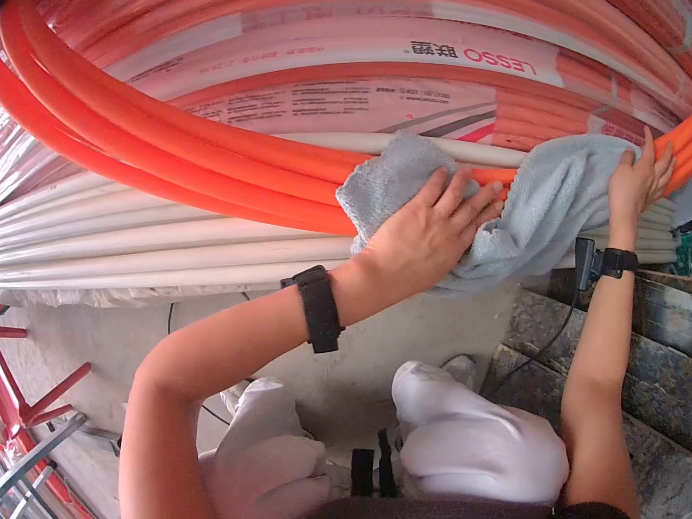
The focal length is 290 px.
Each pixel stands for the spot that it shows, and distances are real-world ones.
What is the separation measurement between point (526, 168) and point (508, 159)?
0.074 ft

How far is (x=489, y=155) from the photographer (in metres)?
0.286

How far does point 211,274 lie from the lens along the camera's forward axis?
1.112ft

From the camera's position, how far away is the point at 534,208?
10.07 inches

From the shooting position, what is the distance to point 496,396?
483mm

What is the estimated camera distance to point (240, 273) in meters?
0.343

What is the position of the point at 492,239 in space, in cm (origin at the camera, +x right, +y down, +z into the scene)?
(13.4, -2.0, 24.2)

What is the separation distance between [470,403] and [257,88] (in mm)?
399

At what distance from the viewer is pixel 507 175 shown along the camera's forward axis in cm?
27.8

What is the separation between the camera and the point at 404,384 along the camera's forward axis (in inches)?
16.61

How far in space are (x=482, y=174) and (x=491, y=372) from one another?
1.403 ft

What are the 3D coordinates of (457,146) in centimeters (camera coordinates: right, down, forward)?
(12.2, -12.6, 28.8)

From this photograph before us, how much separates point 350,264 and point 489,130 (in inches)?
9.30

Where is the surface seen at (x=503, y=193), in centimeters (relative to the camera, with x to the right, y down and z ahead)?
(16.7, -7.3, 27.4)

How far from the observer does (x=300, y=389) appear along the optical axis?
50.7cm

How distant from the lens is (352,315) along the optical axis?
234 mm
